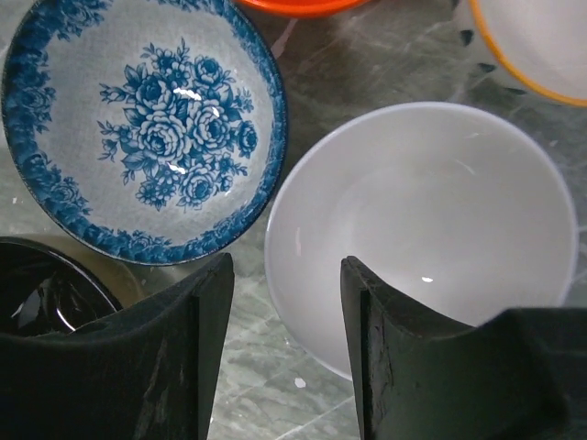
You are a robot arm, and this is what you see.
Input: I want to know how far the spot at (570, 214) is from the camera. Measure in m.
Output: 0.130 meters
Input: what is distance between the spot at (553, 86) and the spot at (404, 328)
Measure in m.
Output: 0.140 meters
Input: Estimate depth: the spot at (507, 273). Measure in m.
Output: 0.152 meters
